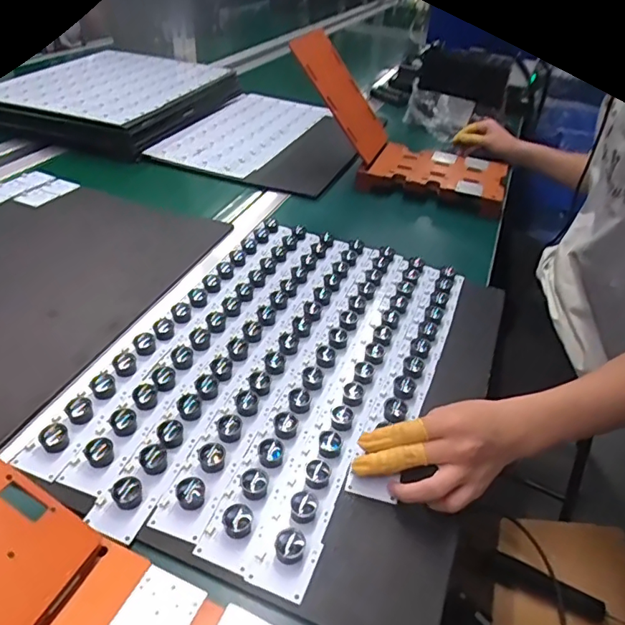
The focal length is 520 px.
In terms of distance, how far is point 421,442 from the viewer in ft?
1.40

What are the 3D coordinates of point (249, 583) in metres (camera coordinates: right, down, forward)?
(-0.046, 0.195, 0.377)

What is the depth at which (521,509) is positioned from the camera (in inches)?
46.61

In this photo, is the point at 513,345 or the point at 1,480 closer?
the point at 1,480

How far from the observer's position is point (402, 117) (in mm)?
1268

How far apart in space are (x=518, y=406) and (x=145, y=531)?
0.33m

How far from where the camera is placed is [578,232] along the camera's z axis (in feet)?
3.17

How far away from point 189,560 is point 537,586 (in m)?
0.78

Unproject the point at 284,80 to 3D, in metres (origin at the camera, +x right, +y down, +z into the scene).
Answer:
(-0.070, -0.591, 1.334)

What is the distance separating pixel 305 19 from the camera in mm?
2549

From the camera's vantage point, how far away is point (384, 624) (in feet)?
1.19

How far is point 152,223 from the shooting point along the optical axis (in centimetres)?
81.2

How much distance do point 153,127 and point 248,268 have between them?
44.1 cm

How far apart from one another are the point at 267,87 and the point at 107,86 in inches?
17.27

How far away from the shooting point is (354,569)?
1.289 ft

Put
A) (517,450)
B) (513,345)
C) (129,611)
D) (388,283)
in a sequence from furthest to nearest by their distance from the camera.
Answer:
1. (513,345)
2. (388,283)
3. (517,450)
4. (129,611)

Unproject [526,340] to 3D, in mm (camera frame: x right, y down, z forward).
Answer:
(393, 51, 962)

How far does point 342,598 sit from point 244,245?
467 millimetres

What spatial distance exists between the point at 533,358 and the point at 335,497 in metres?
0.66

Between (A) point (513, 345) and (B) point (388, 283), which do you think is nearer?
(B) point (388, 283)

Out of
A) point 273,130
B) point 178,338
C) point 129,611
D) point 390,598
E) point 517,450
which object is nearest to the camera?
point 129,611

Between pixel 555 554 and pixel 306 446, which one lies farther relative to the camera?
pixel 555 554

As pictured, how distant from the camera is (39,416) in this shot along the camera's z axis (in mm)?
483
